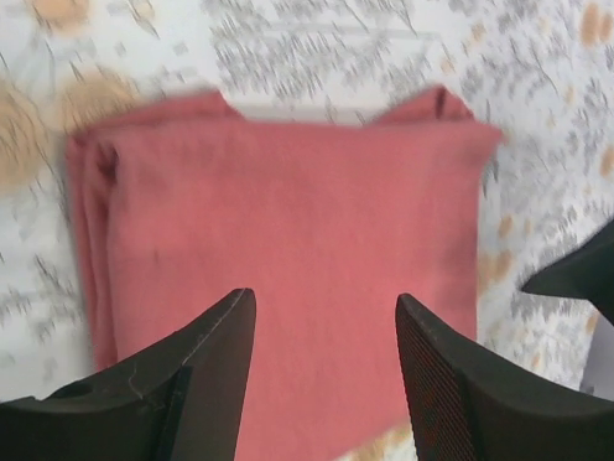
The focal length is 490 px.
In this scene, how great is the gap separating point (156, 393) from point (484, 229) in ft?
1.232

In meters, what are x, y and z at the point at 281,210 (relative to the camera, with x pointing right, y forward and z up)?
(-0.011, 0.224, 0.009)

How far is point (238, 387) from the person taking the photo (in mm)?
124

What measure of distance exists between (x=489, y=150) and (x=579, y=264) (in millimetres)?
97

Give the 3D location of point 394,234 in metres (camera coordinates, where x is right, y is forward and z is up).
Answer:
(0.053, 0.292, -0.003)

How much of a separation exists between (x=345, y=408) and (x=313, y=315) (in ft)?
0.254

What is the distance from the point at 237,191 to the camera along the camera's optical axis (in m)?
0.203

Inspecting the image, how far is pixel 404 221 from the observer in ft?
0.966

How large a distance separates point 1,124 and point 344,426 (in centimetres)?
24.4

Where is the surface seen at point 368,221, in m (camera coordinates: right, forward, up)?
(0.035, 0.272, 0.005)

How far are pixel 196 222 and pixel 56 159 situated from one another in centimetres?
5.6

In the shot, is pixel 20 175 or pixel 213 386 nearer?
pixel 213 386

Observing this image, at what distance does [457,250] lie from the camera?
346 millimetres

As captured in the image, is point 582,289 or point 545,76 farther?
point 545,76

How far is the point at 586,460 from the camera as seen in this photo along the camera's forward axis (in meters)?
0.043

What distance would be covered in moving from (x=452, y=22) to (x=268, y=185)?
0.188 meters

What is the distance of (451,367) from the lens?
84mm

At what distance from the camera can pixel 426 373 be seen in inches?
3.82

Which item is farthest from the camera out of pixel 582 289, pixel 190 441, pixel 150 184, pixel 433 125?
pixel 582 289

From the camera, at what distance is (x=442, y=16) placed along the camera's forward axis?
1.005 ft

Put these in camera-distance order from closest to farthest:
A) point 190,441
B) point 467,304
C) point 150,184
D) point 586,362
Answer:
point 190,441, point 150,184, point 467,304, point 586,362

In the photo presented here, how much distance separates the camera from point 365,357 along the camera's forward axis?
30.4 centimetres

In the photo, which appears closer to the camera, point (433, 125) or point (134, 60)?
point (134, 60)
